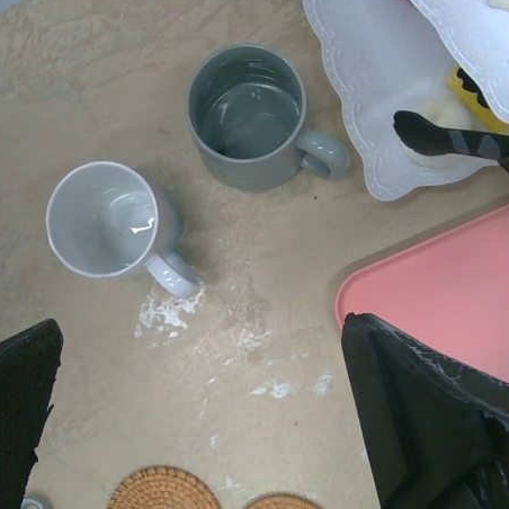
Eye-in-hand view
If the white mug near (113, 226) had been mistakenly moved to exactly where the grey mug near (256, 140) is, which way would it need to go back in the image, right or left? left
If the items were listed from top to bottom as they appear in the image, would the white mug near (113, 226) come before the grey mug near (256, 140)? no
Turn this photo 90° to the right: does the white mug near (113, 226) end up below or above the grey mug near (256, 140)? above
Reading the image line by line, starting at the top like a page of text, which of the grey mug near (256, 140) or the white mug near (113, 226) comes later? the white mug
